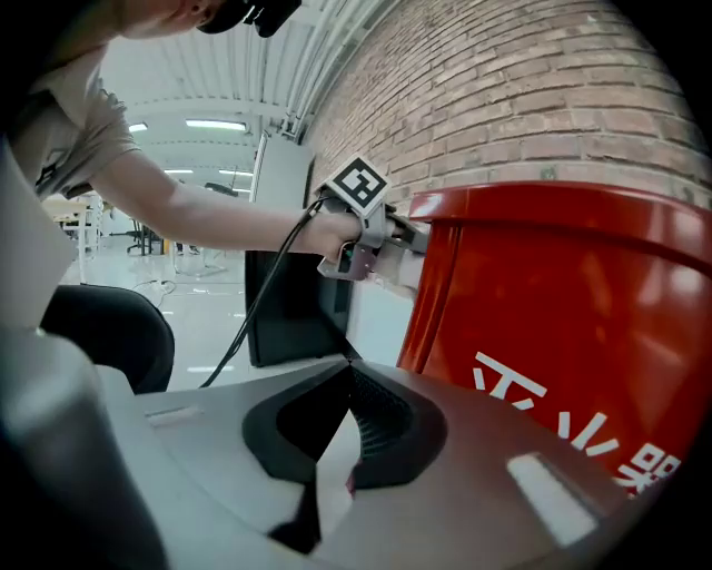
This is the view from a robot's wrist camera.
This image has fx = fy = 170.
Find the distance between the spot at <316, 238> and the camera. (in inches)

Approx. 8.3 inches.

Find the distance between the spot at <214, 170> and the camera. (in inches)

Approx. 131.8 inches.

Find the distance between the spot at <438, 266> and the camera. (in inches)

Approx. 4.5 inches.

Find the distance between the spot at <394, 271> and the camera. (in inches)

Approx. 10.7 inches.

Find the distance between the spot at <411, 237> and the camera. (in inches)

Approx. 9.3 inches.

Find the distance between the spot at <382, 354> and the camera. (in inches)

Approx. 20.4 inches.

